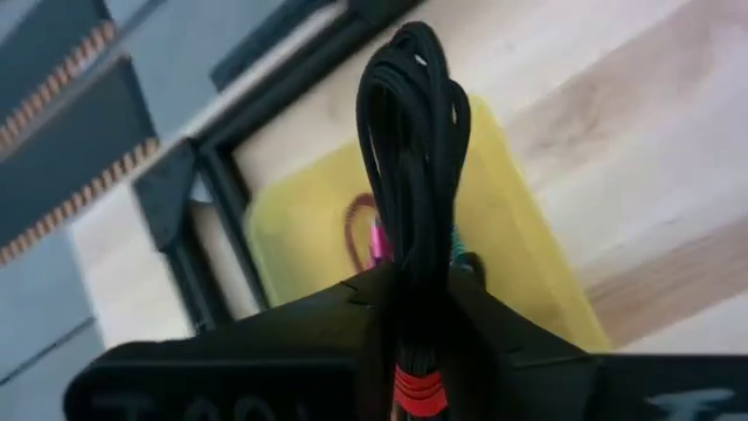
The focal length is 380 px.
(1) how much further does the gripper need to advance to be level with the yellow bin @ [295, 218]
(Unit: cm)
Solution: 14.9 centimeters
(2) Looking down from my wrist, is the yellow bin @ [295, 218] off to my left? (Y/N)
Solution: Y
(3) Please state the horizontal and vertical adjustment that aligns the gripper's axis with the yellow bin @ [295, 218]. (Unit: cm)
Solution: left: 6.8 centimeters, down: 3.7 centimeters
